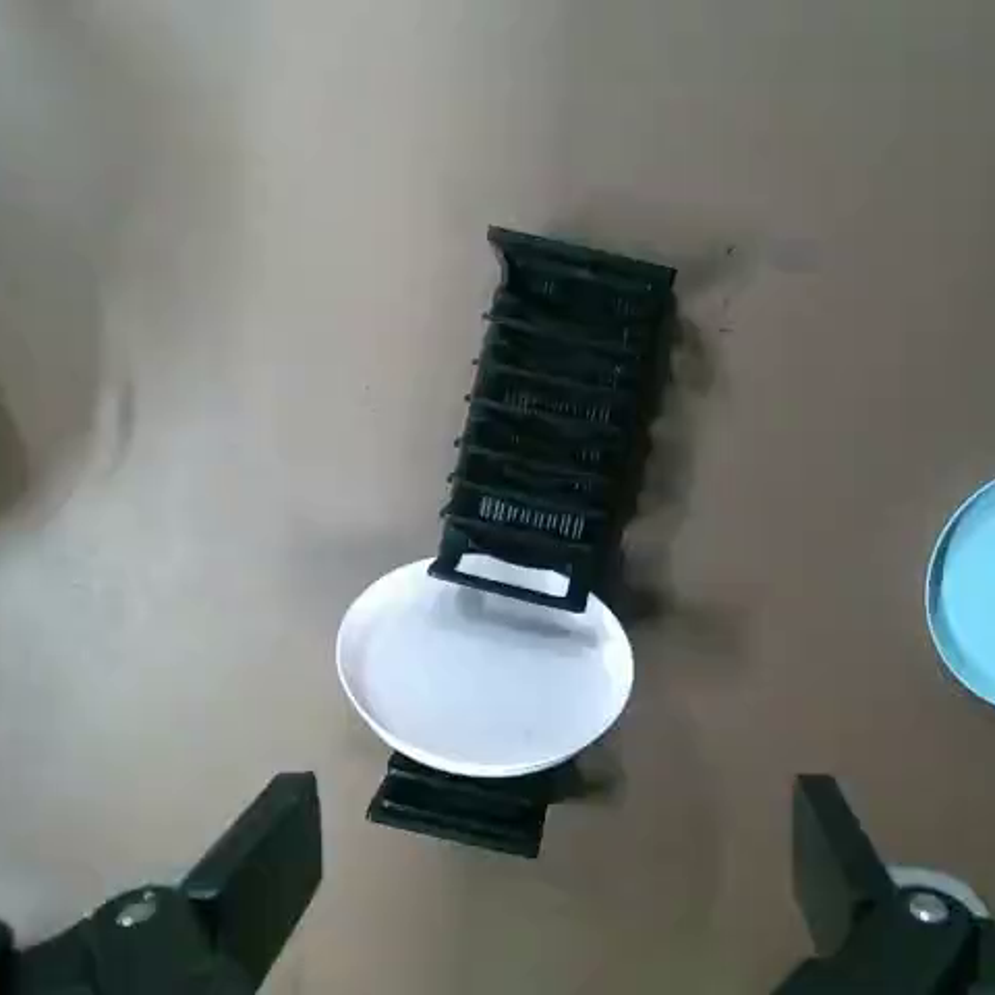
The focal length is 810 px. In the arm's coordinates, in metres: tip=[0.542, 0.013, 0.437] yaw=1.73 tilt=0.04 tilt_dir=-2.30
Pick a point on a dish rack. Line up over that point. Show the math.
Dish rack: at (577, 340)
Where the gripper would land: (610, 526)
Gap right in the picture ≈ -0.022 m
Gap up in the picture ≈ 0.129 m
Picture right, in the arm's axes = (cos(yaw), sin(yaw)) = (cos(1.73), sin(1.73)) = (-0.159, 0.987)
Picture up, in the arm's axes = (-sin(yaw), cos(yaw)) = (-0.987, -0.159)
Move = gap right × picture right + gap up × picture up = -0.022 × (-0.159, 0.987) + 0.129 × (-0.987, -0.159) = (-0.124, -0.042) m
Target = tip + move = (0.542, 0.013) + (-0.124, -0.042) = (0.418, -0.029) m
Length of the move = √((-0.124)² + (-0.042)²) = 0.131 m
Lined up before the move (within 0.02 m)? 0.131 ≥ 0.02, so no
